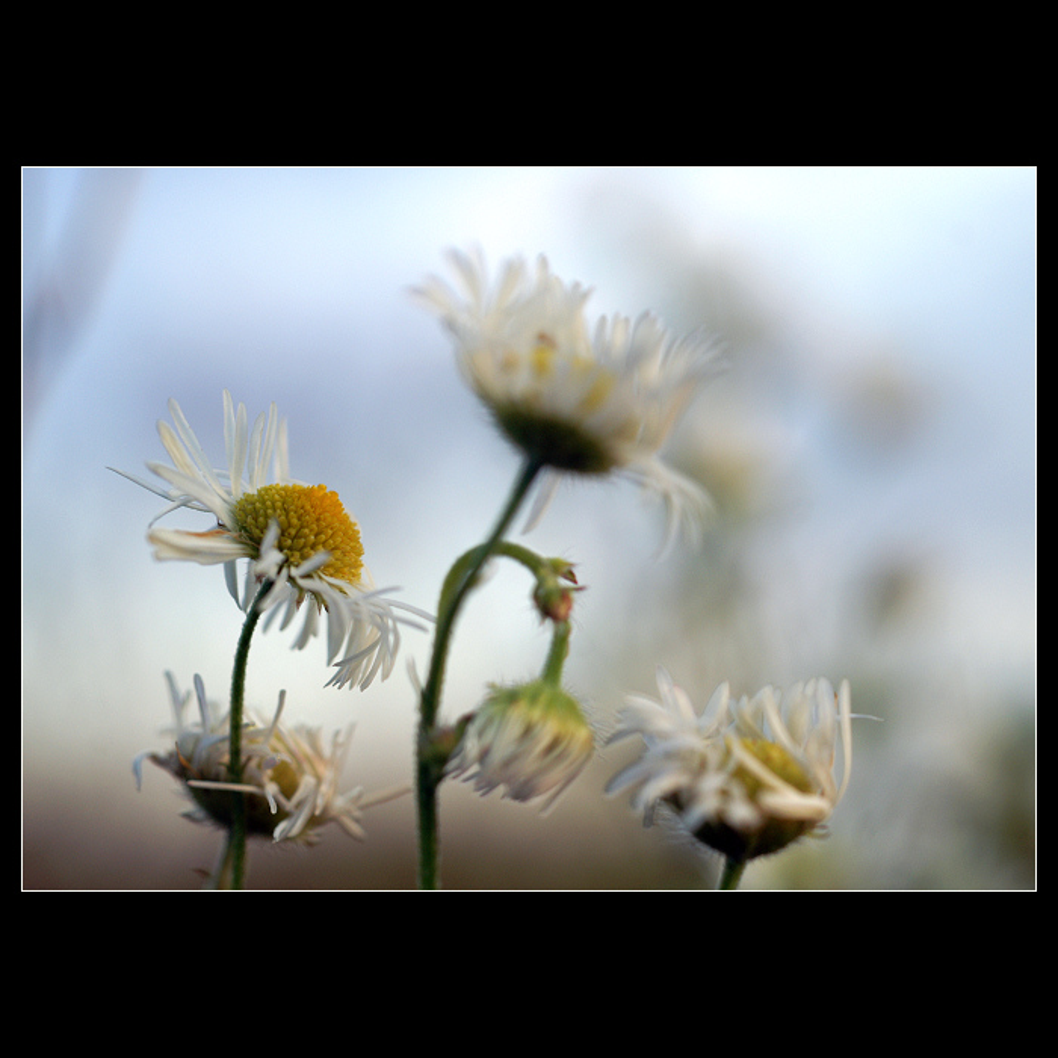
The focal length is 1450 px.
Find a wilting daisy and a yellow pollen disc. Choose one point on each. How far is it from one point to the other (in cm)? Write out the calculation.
Wilting daisy: pixel (275, 538), depth ≈ 8.1 cm
Yellow pollen disc: pixel (304, 526), depth ≈ 8.3 cm
Gap across the image ≈ 0.1 cm
Depth gap = 8.3 - 8.1 = 0.2 cm
Distance = √(gap across the image² + depth gap²) = √(0.1² + 0.2²) = 0.2 cm
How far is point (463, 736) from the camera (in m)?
0.066
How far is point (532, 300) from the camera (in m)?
0.068
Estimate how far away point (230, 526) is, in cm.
8.3
